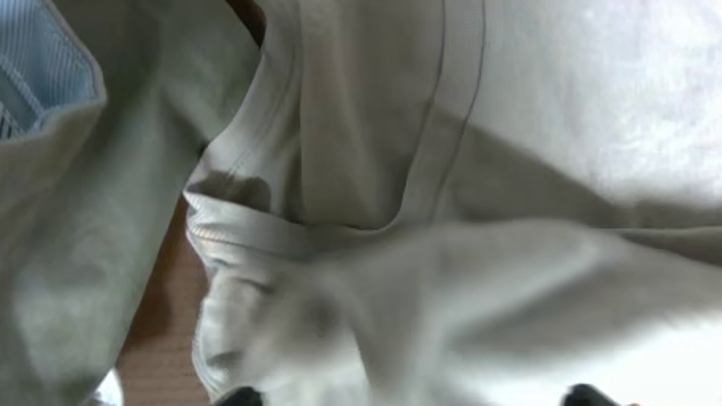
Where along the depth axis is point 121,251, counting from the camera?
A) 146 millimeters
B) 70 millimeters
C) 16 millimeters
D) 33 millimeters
A

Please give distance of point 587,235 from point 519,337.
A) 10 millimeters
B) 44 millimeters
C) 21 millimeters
B

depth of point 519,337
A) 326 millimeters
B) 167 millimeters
B

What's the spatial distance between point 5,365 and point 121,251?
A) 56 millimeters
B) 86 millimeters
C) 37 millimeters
C

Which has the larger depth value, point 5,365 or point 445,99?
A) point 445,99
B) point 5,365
A

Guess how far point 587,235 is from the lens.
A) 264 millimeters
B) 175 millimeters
B

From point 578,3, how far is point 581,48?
15 millimeters

